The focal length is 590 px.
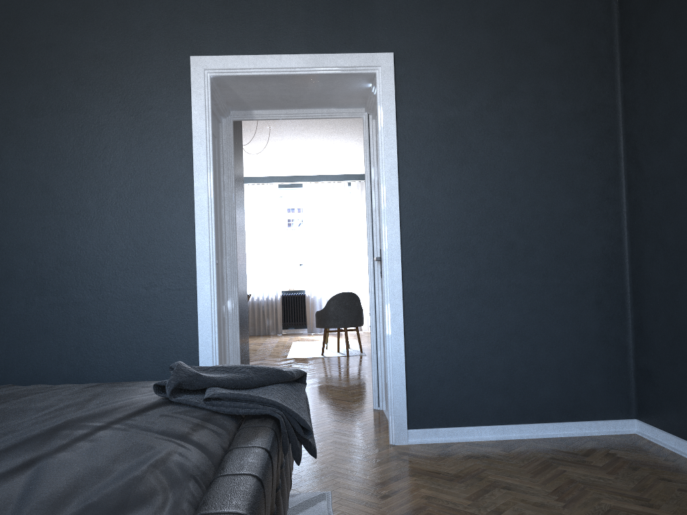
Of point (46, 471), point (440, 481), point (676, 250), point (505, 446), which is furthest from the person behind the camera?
point (505, 446)

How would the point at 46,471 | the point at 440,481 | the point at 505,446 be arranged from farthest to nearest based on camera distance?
the point at 505,446 > the point at 440,481 > the point at 46,471

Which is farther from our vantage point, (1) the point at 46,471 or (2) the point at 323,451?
(2) the point at 323,451

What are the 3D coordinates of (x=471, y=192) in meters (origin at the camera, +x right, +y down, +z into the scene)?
(0.76, -0.44, 3.50)

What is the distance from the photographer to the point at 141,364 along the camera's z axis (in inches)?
134

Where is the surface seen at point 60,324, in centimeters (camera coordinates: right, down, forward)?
(-161, 32, 338)

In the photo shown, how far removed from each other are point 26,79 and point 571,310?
3432 mm

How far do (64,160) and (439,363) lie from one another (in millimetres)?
2454

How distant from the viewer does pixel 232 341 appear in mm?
4318

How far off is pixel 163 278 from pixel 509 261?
2.01m

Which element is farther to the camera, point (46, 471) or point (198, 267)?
point (198, 267)

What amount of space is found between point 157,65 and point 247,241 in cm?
747

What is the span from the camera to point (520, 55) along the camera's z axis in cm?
353

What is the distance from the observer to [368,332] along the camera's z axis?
10636 mm

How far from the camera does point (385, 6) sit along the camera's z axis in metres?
3.51

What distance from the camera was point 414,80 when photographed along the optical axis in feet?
11.5

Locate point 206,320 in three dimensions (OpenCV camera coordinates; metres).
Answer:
(-0.78, 0.30, 3.38)

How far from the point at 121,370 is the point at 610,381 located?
2.84 metres

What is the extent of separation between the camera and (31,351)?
3.37m

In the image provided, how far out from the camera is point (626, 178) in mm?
3531

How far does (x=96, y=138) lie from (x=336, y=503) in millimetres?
2393

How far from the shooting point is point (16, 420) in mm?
1568

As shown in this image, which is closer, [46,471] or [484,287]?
[46,471]
